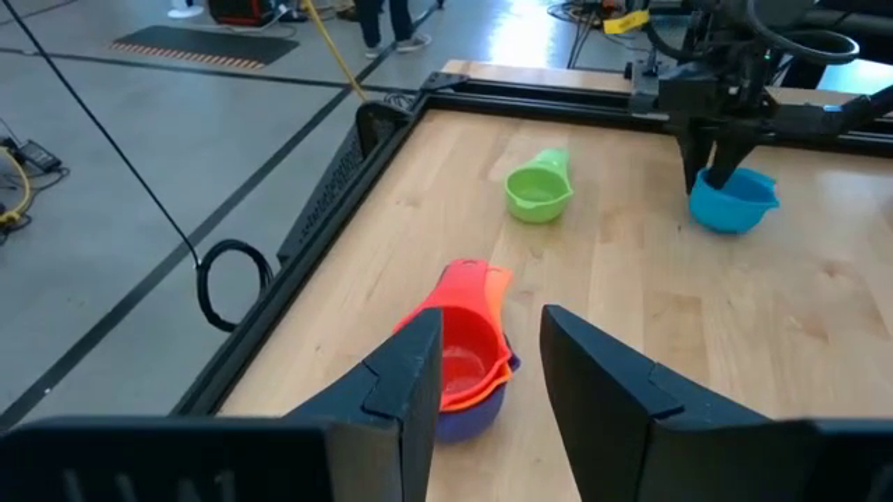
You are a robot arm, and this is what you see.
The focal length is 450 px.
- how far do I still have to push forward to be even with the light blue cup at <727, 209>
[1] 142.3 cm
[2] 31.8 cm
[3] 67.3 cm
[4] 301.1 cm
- 2
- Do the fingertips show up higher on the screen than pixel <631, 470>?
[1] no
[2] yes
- 2
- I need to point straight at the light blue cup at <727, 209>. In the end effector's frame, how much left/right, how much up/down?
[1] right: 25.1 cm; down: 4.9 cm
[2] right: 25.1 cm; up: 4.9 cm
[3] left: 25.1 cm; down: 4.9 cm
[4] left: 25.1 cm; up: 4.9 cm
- 1
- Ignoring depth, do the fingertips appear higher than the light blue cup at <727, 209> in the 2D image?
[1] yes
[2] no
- 2
